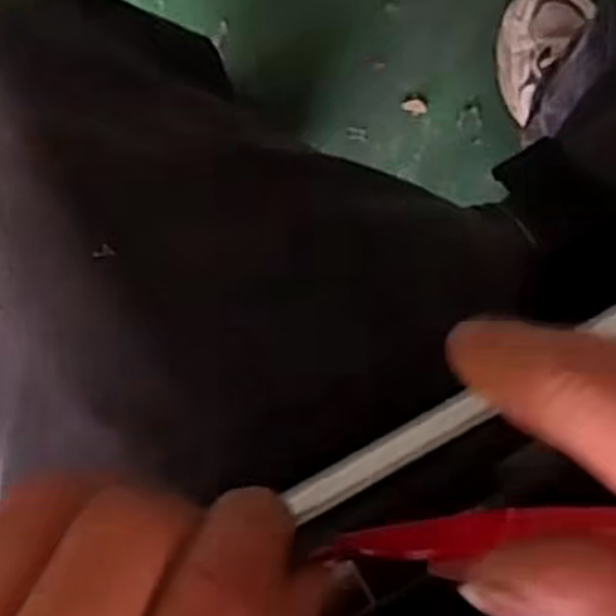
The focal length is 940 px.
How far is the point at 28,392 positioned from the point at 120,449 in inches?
1.91

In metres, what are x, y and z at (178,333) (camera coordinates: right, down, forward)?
(-0.056, 0.010, 0.401)

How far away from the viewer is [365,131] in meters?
0.971

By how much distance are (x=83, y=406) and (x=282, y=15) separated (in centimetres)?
66.3

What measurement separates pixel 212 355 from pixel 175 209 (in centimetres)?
6.5

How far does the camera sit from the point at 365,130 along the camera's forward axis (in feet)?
3.188

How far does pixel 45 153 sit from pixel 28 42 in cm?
5.1

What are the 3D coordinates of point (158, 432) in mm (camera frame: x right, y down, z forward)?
(-63, 52, 399)

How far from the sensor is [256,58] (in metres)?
0.966

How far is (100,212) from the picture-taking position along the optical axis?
388mm

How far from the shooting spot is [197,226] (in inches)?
15.73

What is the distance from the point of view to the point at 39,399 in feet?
1.318

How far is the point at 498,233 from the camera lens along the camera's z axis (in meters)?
0.426

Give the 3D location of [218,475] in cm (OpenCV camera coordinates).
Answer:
(-3.8, 6.9, 40.5)

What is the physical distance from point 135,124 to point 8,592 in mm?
241

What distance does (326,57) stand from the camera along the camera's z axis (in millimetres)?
960

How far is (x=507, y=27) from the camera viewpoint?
920 millimetres
